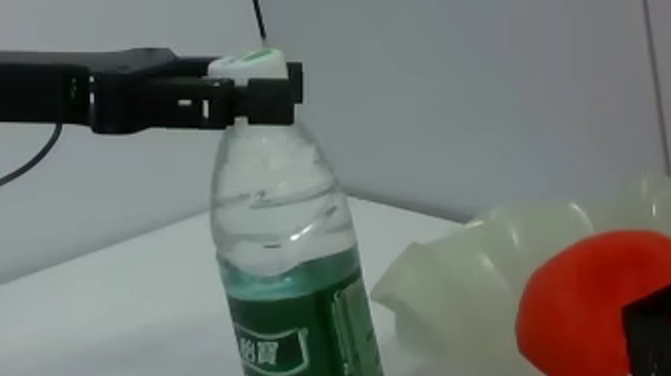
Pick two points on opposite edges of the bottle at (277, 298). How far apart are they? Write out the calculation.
Physical size ≈ 5.6 cm
Opposite edges: (230, 308), (361, 281)
Apparent size = √((361 - 230)² + (308 - 281)²) = 134 px
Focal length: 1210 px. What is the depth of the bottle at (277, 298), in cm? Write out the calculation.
Distance from the camera = focal length × physical size / apparent size = 1210 × 5.6 / 134 = 50.6 cm
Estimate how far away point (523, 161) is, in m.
0.741
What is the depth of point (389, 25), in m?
0.817
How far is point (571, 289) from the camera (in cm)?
50.8
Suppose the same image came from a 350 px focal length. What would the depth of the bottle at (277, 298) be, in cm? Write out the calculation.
Distance from the camera = focal length × physical size / apparent size = 350 × 5.6 / 134 = 14.6 cm
